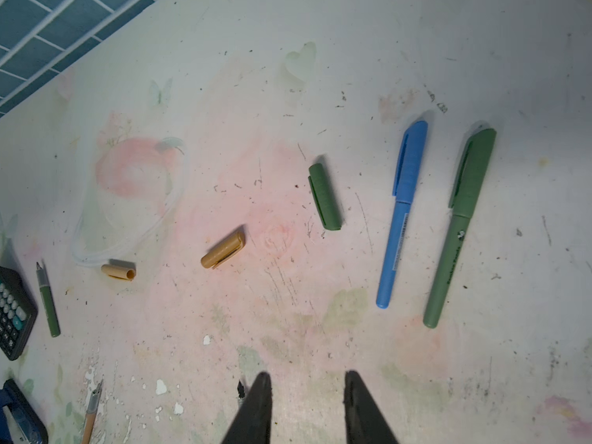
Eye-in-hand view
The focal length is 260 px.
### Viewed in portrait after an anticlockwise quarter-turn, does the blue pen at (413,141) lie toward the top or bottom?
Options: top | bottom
top

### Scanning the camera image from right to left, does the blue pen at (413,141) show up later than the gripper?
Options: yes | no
no

